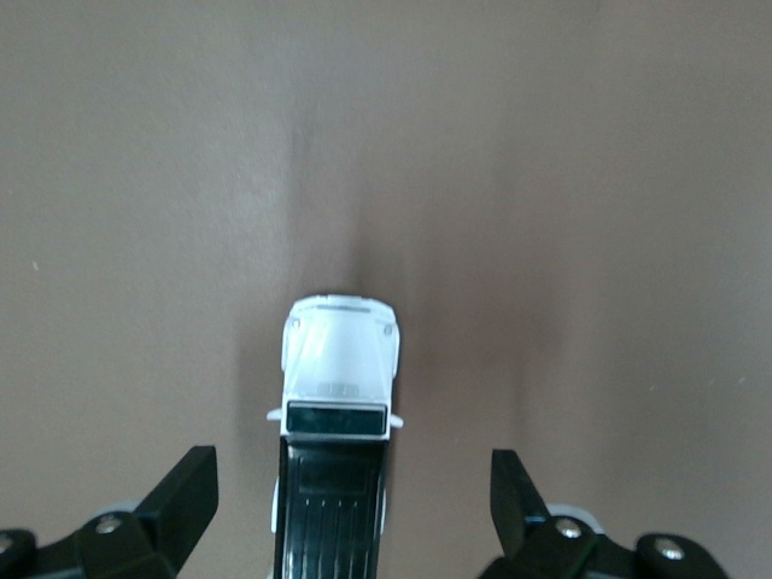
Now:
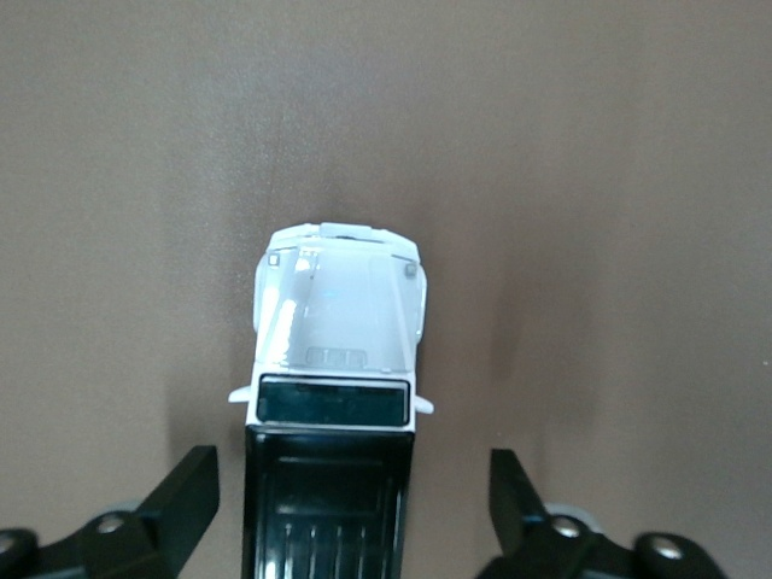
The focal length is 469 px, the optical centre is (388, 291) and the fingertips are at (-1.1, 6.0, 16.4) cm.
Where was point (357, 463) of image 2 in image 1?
[351, 459]
